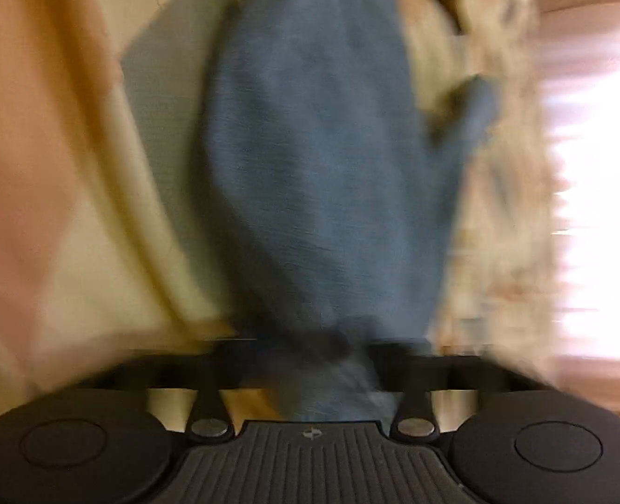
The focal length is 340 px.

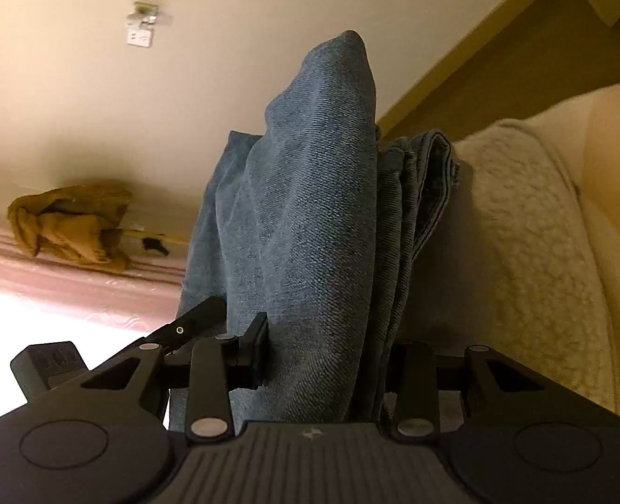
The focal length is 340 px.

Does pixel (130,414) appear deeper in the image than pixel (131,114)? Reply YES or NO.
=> NO.
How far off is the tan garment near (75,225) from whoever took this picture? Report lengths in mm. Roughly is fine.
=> 1393 mm.
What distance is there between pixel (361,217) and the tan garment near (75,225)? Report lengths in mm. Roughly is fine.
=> 1724 mm.
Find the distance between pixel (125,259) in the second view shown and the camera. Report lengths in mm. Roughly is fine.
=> 1676 mm.
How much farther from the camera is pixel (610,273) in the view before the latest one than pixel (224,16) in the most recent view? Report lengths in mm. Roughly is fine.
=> 404 mm.
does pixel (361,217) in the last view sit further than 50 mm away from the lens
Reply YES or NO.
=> YES.
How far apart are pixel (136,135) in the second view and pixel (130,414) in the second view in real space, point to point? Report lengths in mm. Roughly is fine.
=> 1606 mm.
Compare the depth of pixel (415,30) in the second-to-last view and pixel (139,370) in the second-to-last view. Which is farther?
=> Pixel (415,30) in the second-to-last view.
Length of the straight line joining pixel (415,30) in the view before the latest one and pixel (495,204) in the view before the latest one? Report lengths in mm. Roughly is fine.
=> 255 mm.
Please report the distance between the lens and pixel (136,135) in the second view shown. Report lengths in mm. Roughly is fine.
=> 1369 mm.
